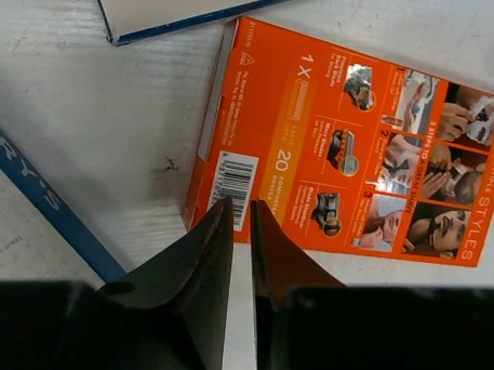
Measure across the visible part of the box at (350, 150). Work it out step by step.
True size ≈ 9.7 cm
Endpoints: (321, 250), (378, 58)
Size in the image = sqrt((378 - 321)^2 + (250 - 58)^2) = 200 px
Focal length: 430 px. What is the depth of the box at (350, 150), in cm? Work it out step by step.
Depth = focal length * true size / size in the image = 430 * 9.7 / 200 = 20.9 cm
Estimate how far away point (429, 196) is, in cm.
22.6
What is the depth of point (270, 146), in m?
0.19
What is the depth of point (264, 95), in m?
0.19
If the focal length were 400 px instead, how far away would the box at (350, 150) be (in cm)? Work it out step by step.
Depth = focal length * true size / size in the image = 400 * 9.7 / 200 = 19.4 cm
